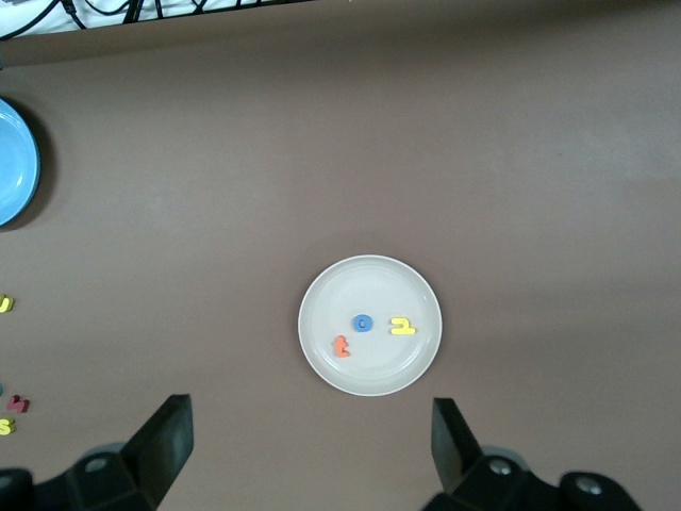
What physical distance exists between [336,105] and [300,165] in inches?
3.81

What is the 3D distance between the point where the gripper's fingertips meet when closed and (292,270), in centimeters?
43.5

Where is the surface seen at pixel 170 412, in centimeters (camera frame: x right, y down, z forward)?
(-5.6, 5.0, 13.3)

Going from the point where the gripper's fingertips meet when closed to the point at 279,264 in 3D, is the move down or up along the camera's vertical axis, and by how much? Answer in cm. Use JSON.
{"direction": "up", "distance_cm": 4.9}

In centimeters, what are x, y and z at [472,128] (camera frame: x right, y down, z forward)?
(18.0, -17.8, 56.8)

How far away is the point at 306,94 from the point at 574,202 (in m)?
0.40

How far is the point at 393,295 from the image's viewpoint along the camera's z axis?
58.4cm

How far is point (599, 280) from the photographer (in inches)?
22.59

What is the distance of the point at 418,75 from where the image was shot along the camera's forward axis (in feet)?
1.86

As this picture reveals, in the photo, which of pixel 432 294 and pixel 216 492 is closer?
pixel 432 294

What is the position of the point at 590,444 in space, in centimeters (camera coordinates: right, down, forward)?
(35.7, 27.1, 58.9)

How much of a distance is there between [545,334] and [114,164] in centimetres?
66.7

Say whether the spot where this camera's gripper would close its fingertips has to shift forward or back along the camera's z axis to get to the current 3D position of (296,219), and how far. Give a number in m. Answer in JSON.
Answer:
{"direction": "forward", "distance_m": 0.424}

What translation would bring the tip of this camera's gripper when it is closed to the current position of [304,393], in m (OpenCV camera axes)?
(-0.045, 0.140, 0.440)

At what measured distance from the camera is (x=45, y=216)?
60.4 centimetres

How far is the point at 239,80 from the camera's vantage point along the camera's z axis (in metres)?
0.58

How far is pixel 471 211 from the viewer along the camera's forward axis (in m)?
0.57

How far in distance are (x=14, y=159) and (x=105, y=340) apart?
290 mm

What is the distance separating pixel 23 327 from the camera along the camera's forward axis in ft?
2.02

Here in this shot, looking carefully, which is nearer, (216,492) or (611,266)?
(611,266)

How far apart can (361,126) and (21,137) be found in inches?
18.86

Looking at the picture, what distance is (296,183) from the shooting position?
1.916 feet

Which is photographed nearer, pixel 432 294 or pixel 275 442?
pixel 432 294

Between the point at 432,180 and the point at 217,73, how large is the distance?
339 millimetres

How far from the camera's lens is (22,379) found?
623 millimetres
